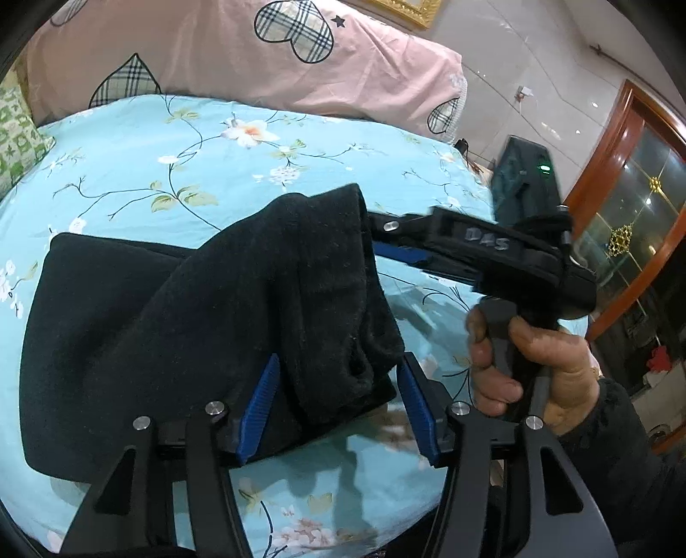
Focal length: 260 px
The z-distance from the camera to point [255, 498] is 121 mm.
Relative to the camera, point [231, 121] sits at a depth of 406 mm.
Seen from the camera, the light blue floral bedsheet near [266, 172] lies at a depth of 352 mm.
